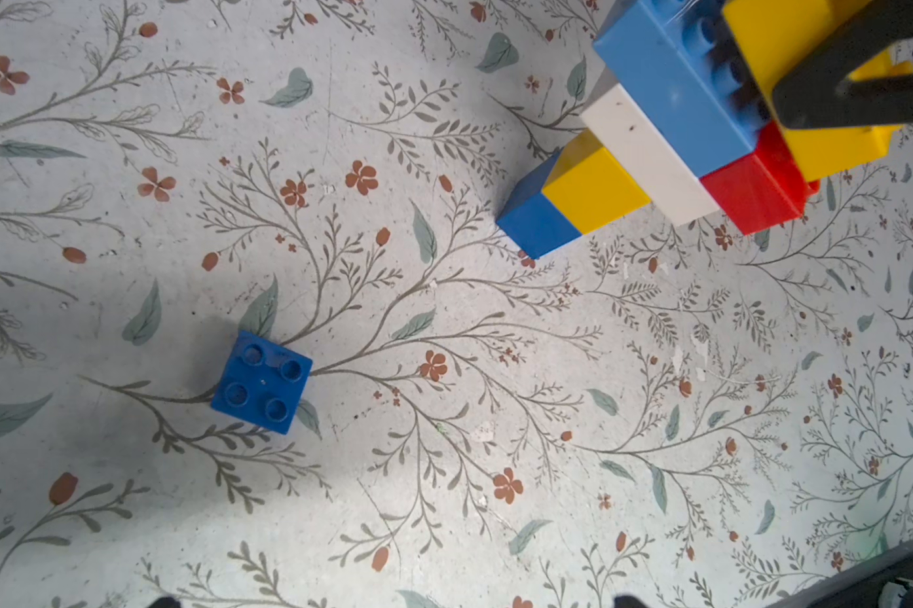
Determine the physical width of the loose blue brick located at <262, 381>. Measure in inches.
approximately 1.3 in
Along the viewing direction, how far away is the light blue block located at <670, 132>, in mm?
approximately 159 mm
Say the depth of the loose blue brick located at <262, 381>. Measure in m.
approximately 0.176 m
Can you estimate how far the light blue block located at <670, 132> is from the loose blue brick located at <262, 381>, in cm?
approximately 17.5 cm
